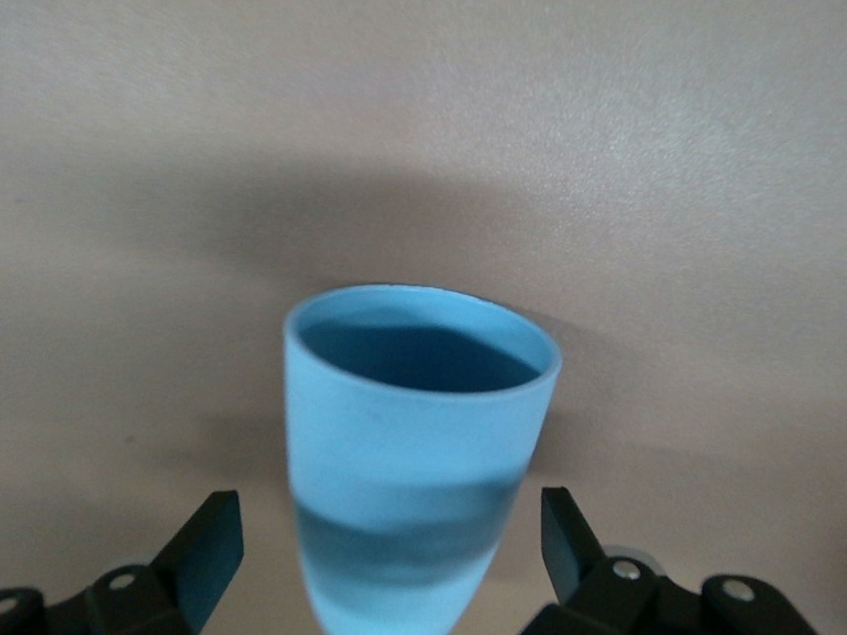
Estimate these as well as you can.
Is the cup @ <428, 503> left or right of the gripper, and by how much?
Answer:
11 mm to the right
